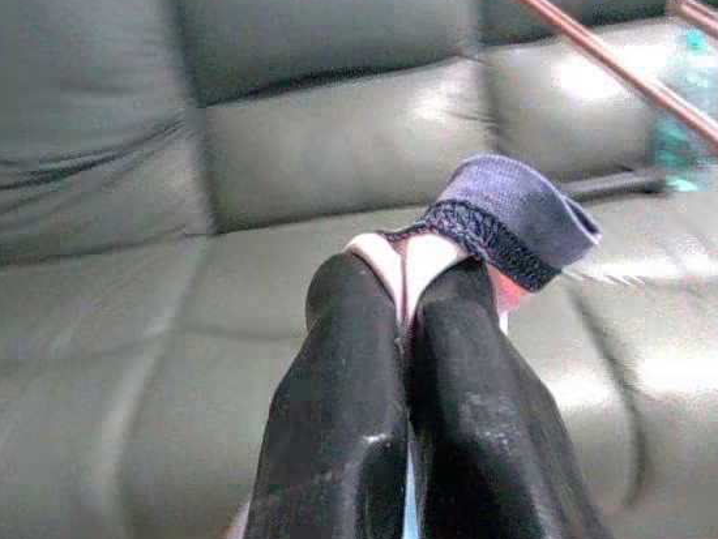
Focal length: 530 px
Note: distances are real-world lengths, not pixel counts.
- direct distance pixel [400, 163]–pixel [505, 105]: 8.4 inches.
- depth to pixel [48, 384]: 26.0 inches.
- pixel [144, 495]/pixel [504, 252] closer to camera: Pixel [504, 252].
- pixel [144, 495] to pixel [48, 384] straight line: 8.3 inches.
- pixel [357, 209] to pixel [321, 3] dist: 13.4 inches.
